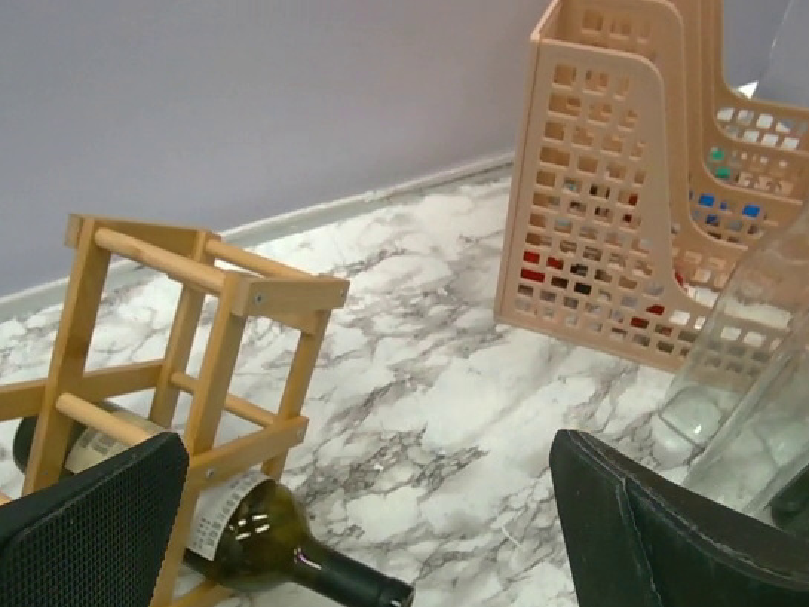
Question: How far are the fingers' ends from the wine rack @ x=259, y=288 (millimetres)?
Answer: 215 mm

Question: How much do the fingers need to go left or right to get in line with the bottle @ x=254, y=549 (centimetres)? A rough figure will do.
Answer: left by 8 cm

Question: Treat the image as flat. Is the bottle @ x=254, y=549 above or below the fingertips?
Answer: below

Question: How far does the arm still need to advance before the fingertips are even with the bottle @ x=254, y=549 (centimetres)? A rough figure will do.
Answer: 9 cm

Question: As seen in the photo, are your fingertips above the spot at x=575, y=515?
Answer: yes

